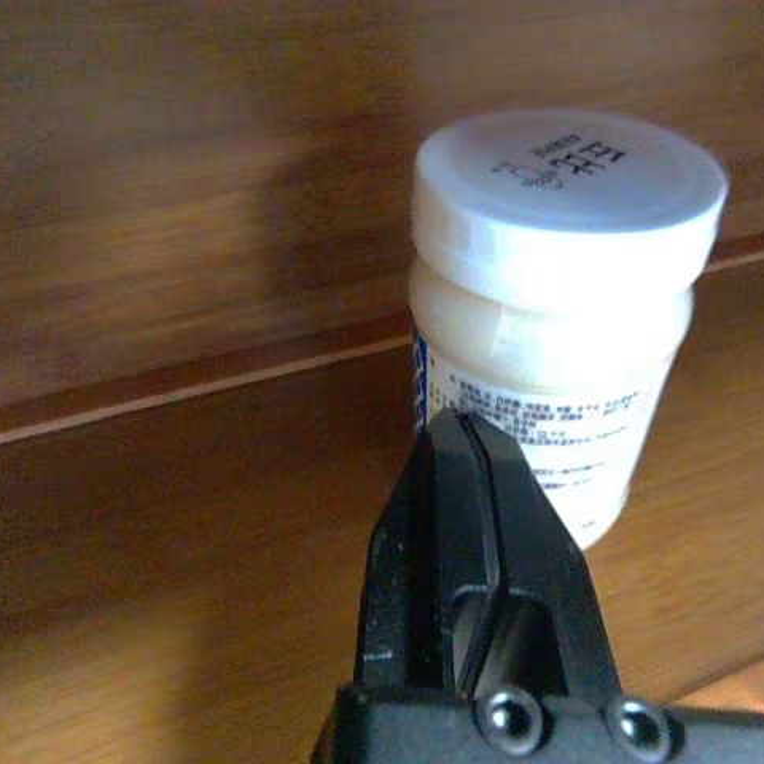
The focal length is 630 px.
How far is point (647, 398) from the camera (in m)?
0.130
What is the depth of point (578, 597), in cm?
7.2
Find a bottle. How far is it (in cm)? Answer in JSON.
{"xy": [567, 222], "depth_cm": 10.5}
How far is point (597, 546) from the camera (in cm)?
17.4
